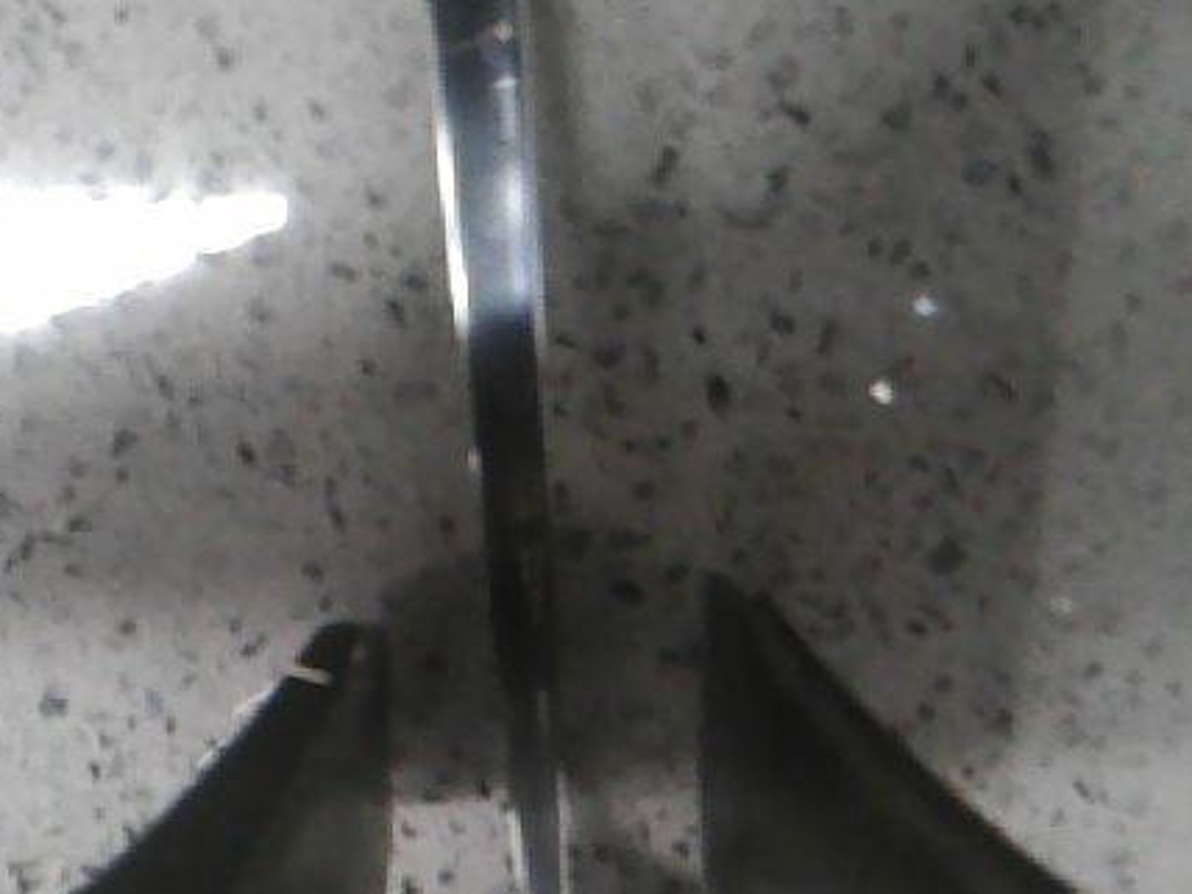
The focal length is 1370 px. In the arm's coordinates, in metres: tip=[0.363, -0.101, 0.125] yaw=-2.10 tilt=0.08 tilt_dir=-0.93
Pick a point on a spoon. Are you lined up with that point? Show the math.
Spoon: at (497, 355)
Where the gripper would land: (558, 657)
Gap right in the picture ≈ -0.005 m
Gap up in the picture ≈ 0.030 m
Picture right, in the arm's axes = (cos(yaw), sin(yaw)) = (cos(-2.10), sin(-2.10)) = (-0.505, -0.863)
Picture up, in the arm's axes = (-sin(yaw), cos(yaw)) = (0.863, -0.505)
Move = gap right * picture right + gap up * picture up = -0.005 * (-0.505, -0.863) + 0.030 * (0.863, -0.505) = (0.028, -0.011) m
Target = tip + move = (0.363, -0.101) + (0.028, -0.011) = (0.391, -0.112) m
Length of the move = sqrt(0.028^2 + (-0.011)^2) = 0.030 m
Lined up (within 0.02 m)? 0.030 >= 0.02, so no
